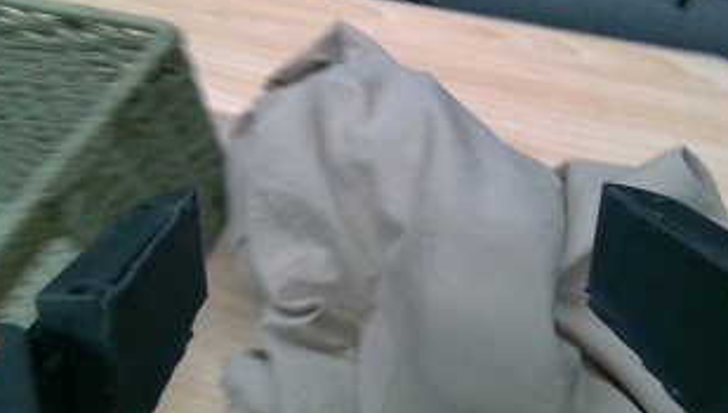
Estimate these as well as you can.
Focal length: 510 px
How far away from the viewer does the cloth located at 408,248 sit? 187 mm
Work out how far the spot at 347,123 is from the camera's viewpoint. 218 mm
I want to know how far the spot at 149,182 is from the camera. 211 mm
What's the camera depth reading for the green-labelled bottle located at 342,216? can't see any green-labelled bottle
